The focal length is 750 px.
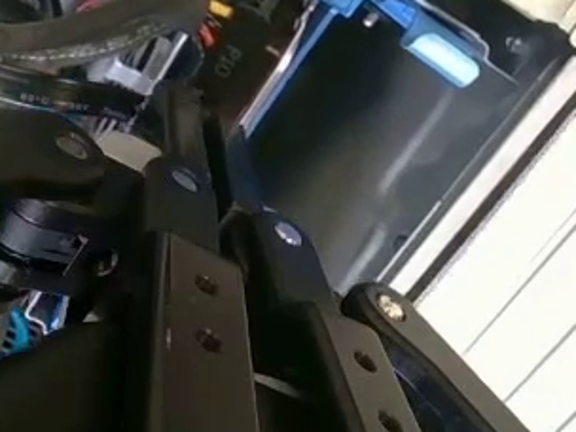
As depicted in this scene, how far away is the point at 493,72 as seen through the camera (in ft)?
0.575

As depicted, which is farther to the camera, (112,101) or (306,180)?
(306,180)

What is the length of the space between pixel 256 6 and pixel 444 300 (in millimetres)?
256

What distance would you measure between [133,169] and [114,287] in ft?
0.094

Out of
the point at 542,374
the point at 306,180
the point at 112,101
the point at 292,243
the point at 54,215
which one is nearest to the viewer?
the point at 54,215

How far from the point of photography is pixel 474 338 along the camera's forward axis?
1.312 feet

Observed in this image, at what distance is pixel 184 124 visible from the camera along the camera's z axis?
142 mm

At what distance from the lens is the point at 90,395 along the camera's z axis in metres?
0.079

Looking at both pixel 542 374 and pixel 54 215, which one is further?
pixel 542 374

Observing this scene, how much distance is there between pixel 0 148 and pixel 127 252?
2.3 centimetres

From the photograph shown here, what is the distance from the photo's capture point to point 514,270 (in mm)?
385

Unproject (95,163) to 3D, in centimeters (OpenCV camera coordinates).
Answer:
(-2.9, -0.8, 11.0)

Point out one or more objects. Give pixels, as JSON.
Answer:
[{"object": "dark wire", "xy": [110, 21]}]

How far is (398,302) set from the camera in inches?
4.99

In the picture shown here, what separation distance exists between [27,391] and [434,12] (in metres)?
0.123

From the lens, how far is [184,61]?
0.167m

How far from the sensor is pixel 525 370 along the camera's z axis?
0.414m

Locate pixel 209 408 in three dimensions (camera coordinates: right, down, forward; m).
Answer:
(-0.008, 0.019, 0.077)
